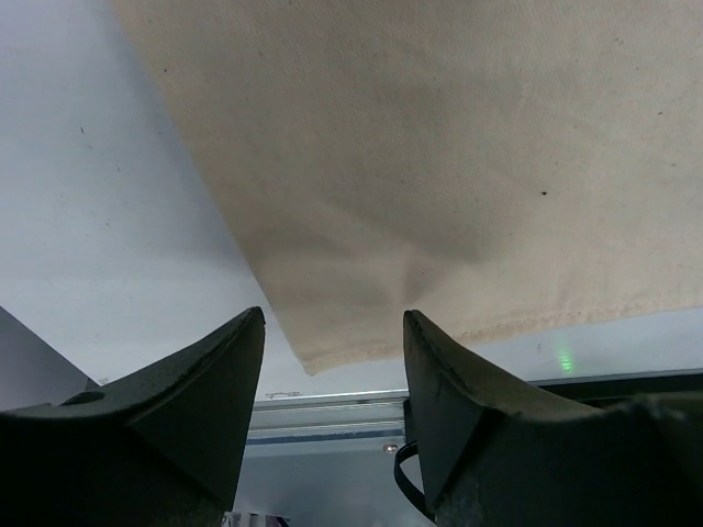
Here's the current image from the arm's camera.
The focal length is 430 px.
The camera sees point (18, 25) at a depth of 95 millimetres.
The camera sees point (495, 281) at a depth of 161 millimetres.
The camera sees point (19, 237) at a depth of 145 millimetres.
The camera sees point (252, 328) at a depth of 132 millimetres.
